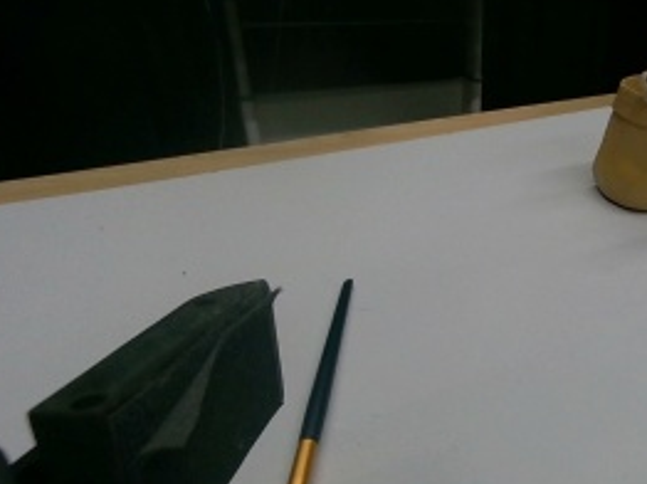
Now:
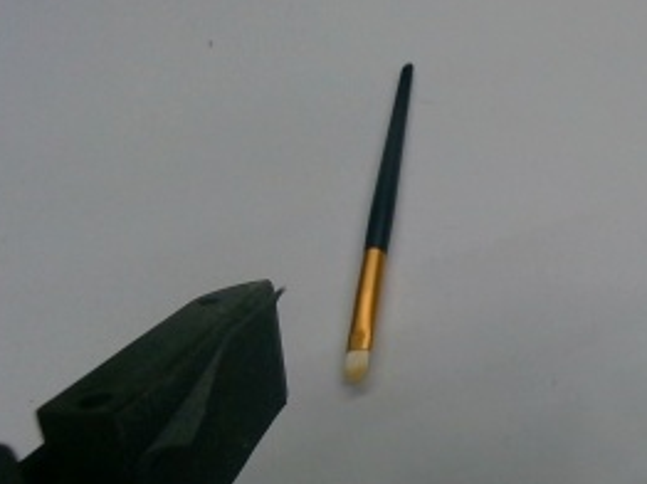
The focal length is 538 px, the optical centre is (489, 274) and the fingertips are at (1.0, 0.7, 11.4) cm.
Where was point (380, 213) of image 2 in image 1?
[315, 407]
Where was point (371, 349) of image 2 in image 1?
out of view
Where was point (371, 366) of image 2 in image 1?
out of view
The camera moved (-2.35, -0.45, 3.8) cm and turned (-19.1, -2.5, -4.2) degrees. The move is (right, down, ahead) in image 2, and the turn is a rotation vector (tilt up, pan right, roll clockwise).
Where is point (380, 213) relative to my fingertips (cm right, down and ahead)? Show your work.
Match in image 1: (315, 407)
Lens distortion: small
Corrected for the turn = (315, 407) rotated by (19.1, 2.5, 4.2) degrees = (342, 213)
Shift in x = 342 - 380 = -38 px
Pixels from centre = 342 - 489 = -147 px
Depth = (focal length * move right - pixels from centre * move ahead) / shift = (538 * (-2.35) - (-147) * 3.8) / (-38) = (-1264.3 - (-558.6)) / (-38) = -705.7 / (-38) = 18.6 cm
Right of the camera = (x - centre x) * depth / focal length = (380 - 489) * 18.6 / 538 = -3.8 cm
Down from the camera = (y - centre y) * depth / focal length = (213 - 274) * 18.6 / 538 = -2.1 cm
From the fingertips = (right, down, depth) - fingertips = (-3.8, -2.1, 18.6) - (1.0, 0.7, 11.4) = (-4.8, -2.8, 7.2) cm
Would the fingertips close on that exact spot? no
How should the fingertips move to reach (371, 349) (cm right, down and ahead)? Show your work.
Match in image 1: out of view, so can't triangulate
Depth ~ 15.4 cm
Right of the camera = (x - centre x) * depth / focal length = (371 - 489) * 15.4 / 538 = -3.4 cm
Down from the camera = (y - centre y) * depth / focal length = (349 - 274) * 15.4 / 538 = 2.1 cm
From the fingertips = (right, down, depth) - fingertips = (-3.4, 2.1, 15.4) - (1.0, 0.7, 11.4) = (-4.4, 1.4, 4.0) cm
Would the fingertips close on that exact spot? no
